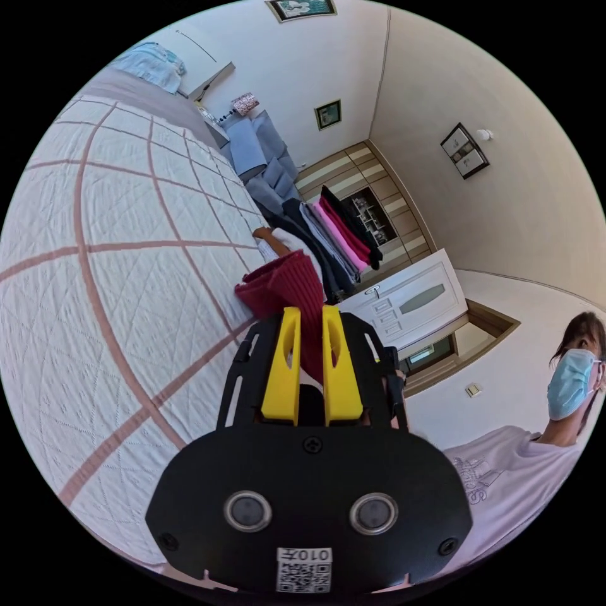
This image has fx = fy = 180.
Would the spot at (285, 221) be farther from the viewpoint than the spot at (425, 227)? No
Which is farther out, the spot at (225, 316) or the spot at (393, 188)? The spot at (393, 188) is the more distant one.
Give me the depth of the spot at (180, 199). Estimated at 32.0 cm.
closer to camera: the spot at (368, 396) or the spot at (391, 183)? The spot at (368, 396), it seems.
